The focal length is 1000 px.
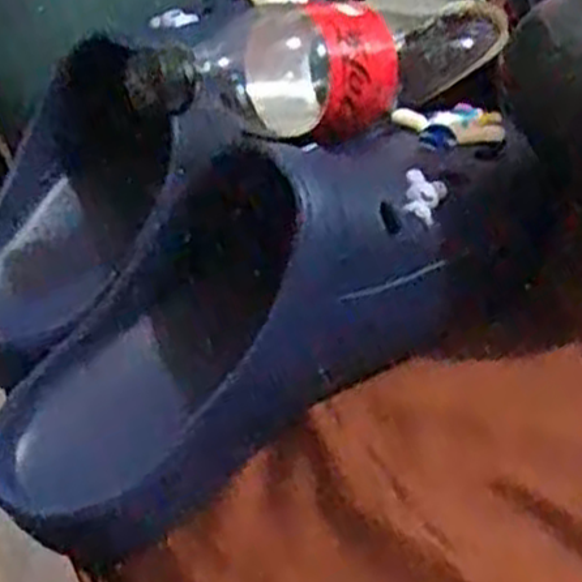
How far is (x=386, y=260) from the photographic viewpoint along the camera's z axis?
1.447ft

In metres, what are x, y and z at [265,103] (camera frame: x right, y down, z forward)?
(-0.013, -0.097, 0.519)

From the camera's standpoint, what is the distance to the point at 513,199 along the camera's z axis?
0.45 meters

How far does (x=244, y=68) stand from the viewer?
505mm

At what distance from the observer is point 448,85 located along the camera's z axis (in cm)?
54.8

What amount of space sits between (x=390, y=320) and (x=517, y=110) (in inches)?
4.45

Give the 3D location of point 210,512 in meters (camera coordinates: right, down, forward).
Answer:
(-0.035, 0.097, 0.437)

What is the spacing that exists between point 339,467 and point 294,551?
1.66 inches

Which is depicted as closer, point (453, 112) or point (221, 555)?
point (221, 555)

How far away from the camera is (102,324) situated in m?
0.47

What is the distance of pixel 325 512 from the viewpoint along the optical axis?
0.44 meters

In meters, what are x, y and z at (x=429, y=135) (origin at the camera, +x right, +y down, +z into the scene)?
(0.069, -0.077, 0.496)

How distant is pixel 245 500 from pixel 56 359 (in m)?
0.11

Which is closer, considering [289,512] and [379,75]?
[289,512]

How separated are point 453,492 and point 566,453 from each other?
0.182ft

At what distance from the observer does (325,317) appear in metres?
0.44

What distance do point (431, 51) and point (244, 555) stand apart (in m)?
0.29

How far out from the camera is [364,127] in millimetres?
503

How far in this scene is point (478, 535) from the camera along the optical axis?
1.410ft

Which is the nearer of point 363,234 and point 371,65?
point 363,234

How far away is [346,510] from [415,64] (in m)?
0.24
